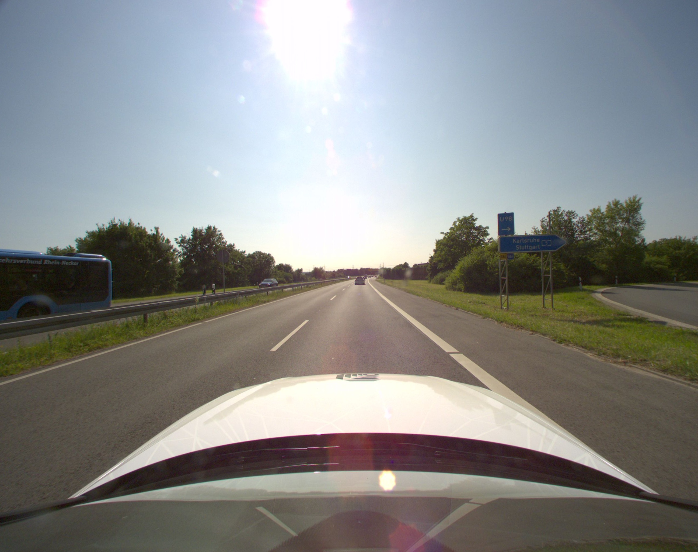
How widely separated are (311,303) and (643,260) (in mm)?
47194

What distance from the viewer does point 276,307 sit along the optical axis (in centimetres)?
1410

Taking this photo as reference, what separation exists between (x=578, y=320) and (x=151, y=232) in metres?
47.0

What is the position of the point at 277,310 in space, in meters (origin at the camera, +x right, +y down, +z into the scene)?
(-3.59, 1.69, 12.28)

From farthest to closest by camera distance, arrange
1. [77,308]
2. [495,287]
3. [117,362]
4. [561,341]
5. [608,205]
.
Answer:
[608,205], [495,287], [77,308], [561,341], [117,362]

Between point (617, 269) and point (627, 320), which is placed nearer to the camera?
point (627, 320)

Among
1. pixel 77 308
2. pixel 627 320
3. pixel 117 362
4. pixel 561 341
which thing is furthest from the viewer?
pixel 77 308

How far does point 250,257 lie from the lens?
70.7m

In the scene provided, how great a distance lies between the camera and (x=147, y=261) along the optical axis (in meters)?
34.0

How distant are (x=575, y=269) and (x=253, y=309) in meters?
35.3

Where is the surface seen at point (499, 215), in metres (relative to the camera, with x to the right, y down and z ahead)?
(6.03, -2.42, 10.81)

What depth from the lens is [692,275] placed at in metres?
39.2

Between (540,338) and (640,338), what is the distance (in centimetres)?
177

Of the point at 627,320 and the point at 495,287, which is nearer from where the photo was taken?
the point at 627,320

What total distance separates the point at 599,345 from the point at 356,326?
556cm

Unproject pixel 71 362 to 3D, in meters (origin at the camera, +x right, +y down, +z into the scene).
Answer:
(-5.67, 1.74, 5.24)

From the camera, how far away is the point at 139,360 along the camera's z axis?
509 cm

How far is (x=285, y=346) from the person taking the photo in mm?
5832

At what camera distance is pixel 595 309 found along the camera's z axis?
33.4 feet

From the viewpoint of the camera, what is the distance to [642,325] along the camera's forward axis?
22.8ft

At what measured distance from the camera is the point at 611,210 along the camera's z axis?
36858mm

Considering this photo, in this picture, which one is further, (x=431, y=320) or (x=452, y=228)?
(x=452, y=228)

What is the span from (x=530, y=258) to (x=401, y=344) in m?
20.9
